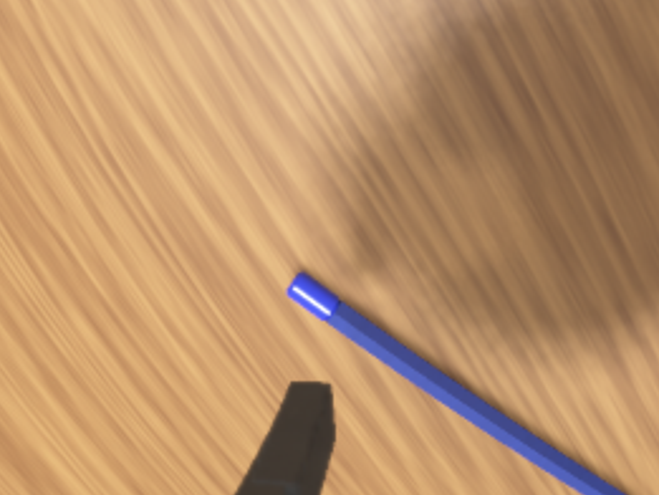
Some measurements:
true distance the point at [367, 183] to the pencil at [460, 397] - 0.06 m.
the pencil at [460, 397] z distance from camera - 0.19 m.
the point at [223, 147] camera distance - 0.18 m.
